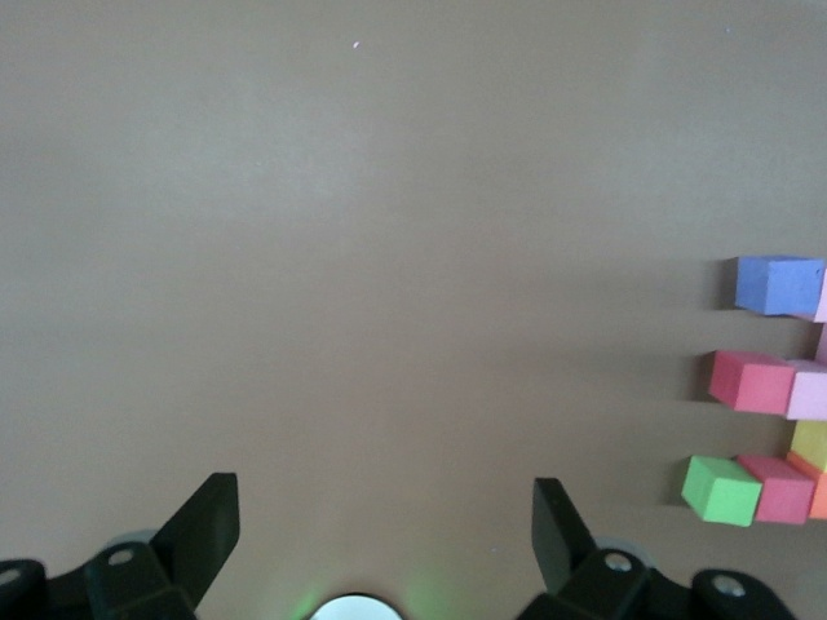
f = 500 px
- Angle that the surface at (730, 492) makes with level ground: 2°
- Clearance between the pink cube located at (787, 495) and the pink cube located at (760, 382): 8.3 cm
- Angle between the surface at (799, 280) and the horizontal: 0°
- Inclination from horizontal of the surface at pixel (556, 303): 0°
